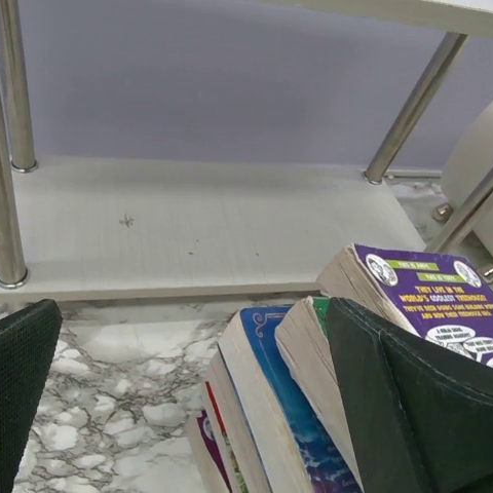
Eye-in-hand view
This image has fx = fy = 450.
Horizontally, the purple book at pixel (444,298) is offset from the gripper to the right.
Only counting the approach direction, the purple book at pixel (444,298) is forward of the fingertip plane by 67 millimetres.
